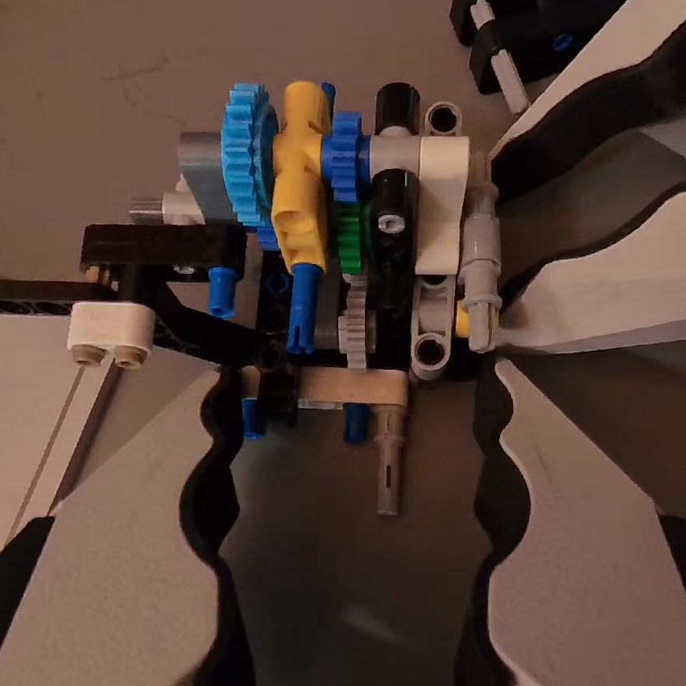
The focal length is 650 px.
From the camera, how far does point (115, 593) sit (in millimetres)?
77

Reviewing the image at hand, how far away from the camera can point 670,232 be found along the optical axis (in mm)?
111

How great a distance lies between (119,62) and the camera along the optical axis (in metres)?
0.20

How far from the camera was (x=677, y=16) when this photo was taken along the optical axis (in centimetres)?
12.6

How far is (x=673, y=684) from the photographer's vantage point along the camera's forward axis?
0.06 m
